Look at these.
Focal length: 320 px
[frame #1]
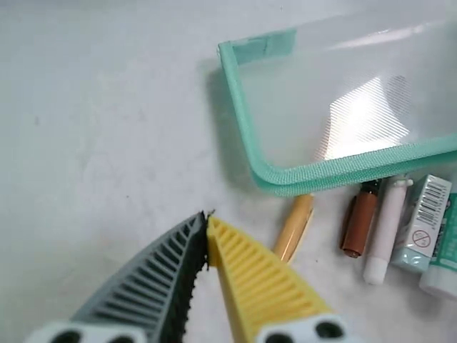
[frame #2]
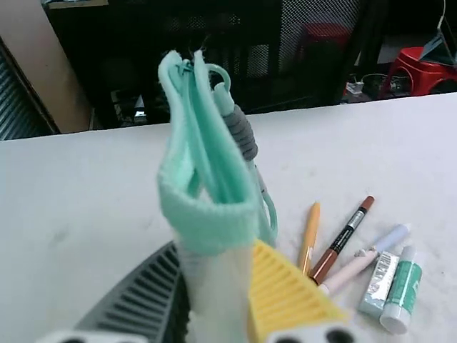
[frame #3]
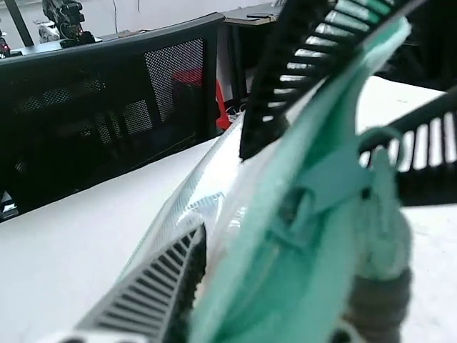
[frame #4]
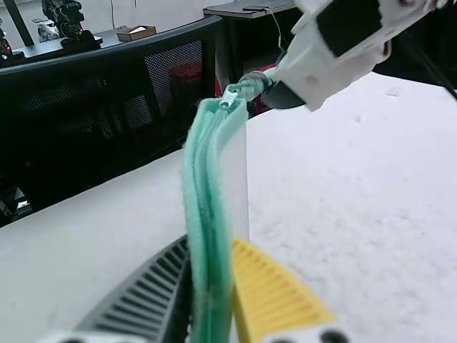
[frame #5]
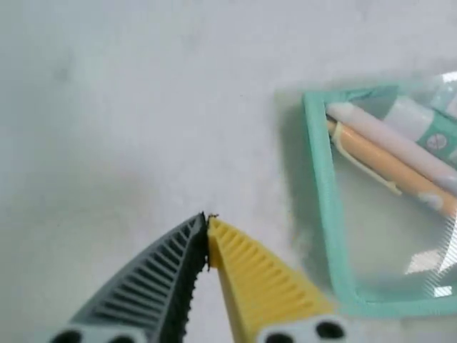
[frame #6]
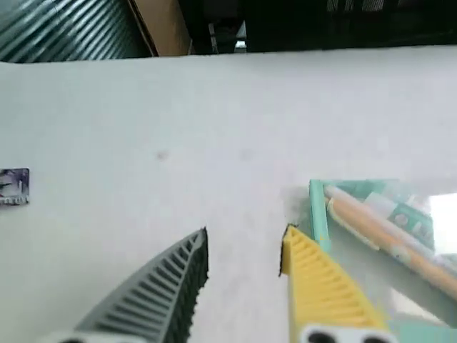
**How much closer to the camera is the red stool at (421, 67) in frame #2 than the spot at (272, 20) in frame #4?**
14.1 inches

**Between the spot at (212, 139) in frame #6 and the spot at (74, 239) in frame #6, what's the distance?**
approx. 6.5 inches

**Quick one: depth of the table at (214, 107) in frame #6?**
approx. 15.4 inches

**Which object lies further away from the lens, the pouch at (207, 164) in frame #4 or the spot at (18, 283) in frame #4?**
the spot at (18, 283) in frame #4

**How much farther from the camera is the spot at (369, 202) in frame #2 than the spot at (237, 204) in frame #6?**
2.7 inches

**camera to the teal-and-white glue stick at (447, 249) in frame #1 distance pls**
approx. 7.2 inches

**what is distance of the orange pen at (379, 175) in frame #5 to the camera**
approx. 7.2 inches

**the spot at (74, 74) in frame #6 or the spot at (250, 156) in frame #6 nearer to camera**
the spot at (250, 156) in frame #6

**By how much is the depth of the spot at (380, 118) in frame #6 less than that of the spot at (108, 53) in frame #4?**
6.0 inches

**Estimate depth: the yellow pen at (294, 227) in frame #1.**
approx. 8.1 inches

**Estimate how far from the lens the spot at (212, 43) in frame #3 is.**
approx. 22.5 inches

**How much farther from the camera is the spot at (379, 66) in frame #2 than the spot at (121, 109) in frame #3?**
60.0 inches

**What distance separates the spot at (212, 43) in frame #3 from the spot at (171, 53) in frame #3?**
approx. 3.2 inches

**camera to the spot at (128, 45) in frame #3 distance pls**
approx. 18.8 inches

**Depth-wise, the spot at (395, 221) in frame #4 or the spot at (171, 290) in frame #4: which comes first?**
the spot at (171, 290) in frame #4

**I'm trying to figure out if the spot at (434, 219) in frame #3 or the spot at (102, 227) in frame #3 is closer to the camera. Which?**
the spot at (434, 219) in frame #3

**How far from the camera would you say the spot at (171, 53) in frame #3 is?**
approx. 21.2 inches

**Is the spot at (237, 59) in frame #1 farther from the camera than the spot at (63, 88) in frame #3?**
no

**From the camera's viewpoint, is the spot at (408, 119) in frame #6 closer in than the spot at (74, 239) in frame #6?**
no

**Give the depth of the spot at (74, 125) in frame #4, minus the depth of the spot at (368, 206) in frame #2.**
9.3 inches

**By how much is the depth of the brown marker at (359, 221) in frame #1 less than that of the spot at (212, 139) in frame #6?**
6.0 inches

